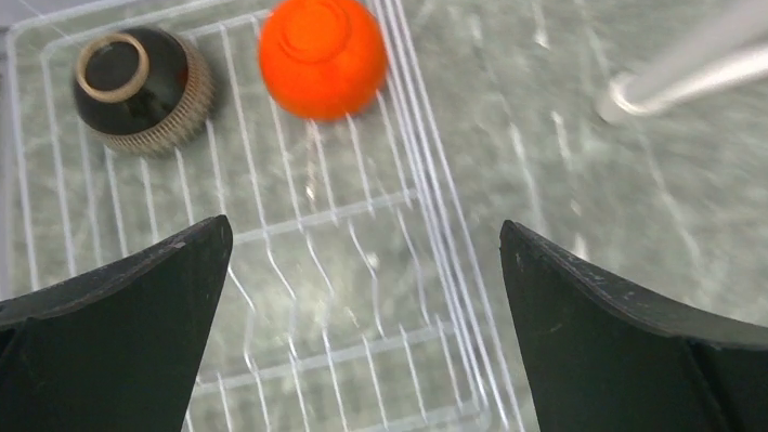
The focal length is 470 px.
required lateral move for the bowl located at [143, 90]: left
fingertips to the bowl located at [143, 90] along approach axis: 192 millimeters
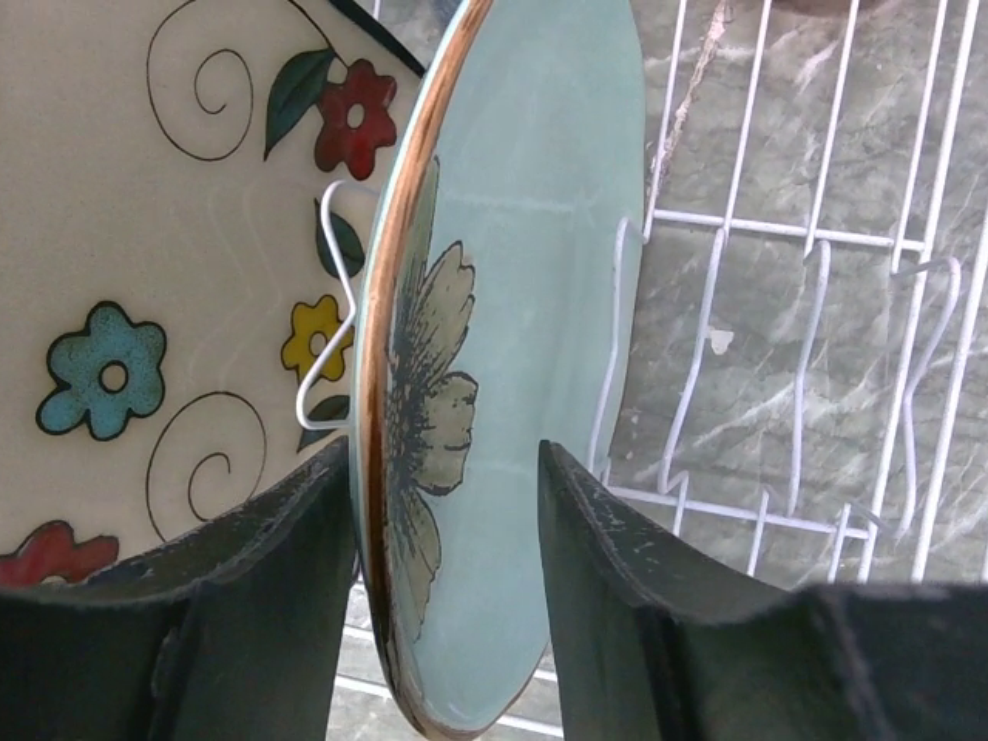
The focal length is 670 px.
required lateral move for the dish rack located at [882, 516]: right
fingertips to the dish rack along approach axis: 48 millimeters
